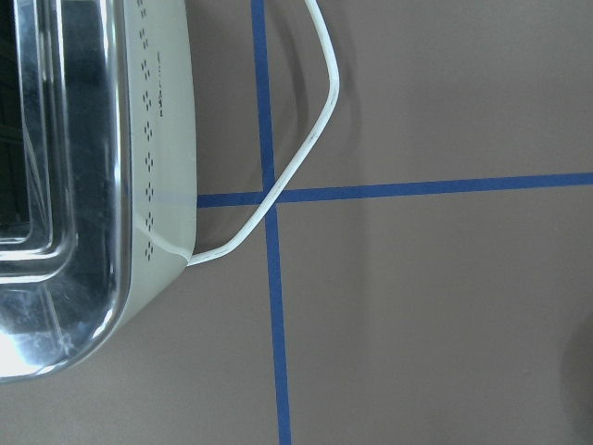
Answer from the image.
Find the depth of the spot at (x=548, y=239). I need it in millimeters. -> 357
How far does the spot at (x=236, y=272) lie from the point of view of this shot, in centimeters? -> 34.5
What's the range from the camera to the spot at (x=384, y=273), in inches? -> 13.9
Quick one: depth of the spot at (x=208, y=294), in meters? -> 0.346
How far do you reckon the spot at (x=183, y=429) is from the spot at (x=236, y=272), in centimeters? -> 13.8
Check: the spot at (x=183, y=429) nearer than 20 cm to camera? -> Nope.
